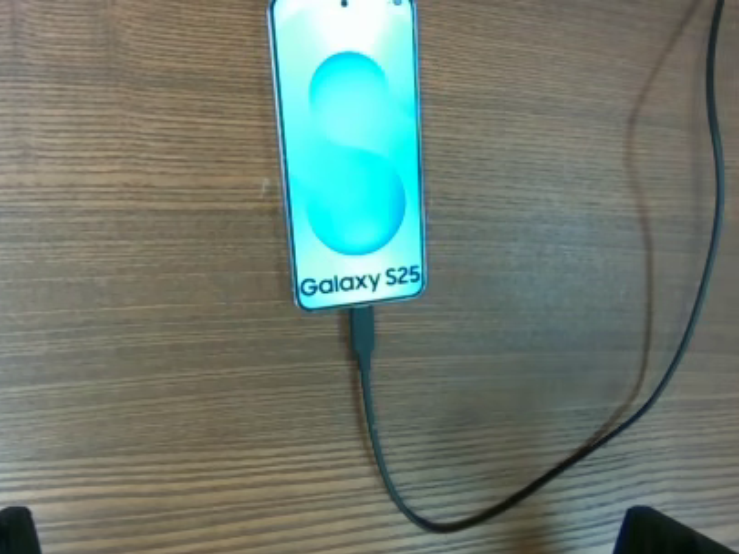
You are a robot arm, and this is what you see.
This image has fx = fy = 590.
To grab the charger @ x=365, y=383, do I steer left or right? Right
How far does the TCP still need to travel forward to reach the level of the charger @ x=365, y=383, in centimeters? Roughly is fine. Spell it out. Twenty-one centimetres
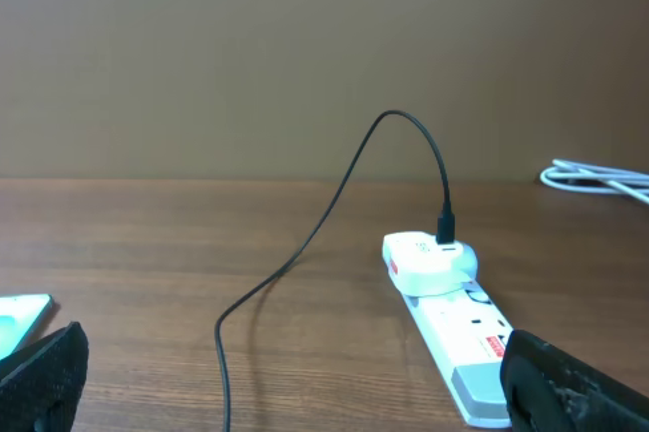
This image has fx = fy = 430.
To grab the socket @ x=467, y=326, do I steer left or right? Right
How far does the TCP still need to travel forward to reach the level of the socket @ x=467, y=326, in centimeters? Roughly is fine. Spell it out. Nineteen centimetres
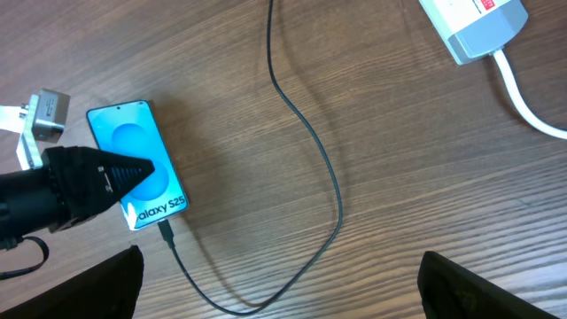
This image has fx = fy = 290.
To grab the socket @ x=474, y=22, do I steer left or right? Right
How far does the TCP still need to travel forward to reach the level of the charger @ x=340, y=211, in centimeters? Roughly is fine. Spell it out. Twenty centimetres
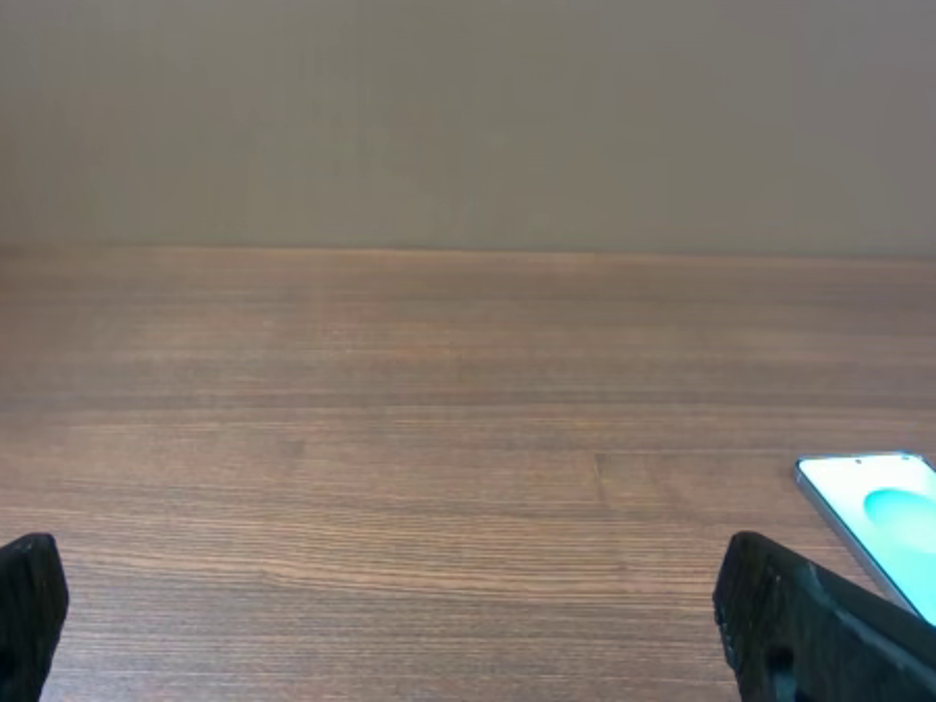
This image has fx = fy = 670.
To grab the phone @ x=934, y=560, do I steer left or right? Right
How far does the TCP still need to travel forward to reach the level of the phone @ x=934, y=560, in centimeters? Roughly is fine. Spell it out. Fifteen centimetres
